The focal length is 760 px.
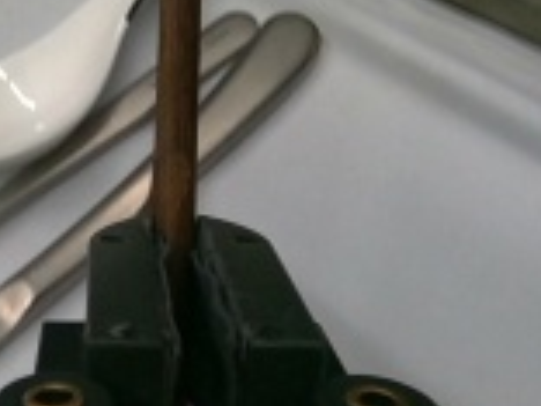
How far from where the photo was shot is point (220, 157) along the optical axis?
19.4cm

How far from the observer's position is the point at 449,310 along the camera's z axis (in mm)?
173

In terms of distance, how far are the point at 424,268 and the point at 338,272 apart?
19 millimetres

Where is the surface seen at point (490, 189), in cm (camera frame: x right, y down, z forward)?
(4.9, -0.3, 19.1)

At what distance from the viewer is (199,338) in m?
0.087

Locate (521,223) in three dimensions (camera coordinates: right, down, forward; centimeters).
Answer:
(5.4, 0.5, 18.6)

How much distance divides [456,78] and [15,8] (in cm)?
12.7

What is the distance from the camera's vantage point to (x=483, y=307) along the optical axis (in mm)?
174

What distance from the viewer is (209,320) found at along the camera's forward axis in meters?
0.084

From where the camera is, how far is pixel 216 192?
0.189 m

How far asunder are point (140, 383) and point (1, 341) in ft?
0.343

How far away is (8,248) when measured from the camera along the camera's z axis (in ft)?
0.583

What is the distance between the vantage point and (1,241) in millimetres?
179

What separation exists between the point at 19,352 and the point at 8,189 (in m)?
0.045

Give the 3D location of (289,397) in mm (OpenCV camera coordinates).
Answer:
(2, 19, 74)

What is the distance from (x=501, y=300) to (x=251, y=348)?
0.113 meters

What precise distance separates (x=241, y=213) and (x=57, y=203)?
4.6cm

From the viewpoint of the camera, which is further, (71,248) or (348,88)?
(348,88)

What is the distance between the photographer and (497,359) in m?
0.168
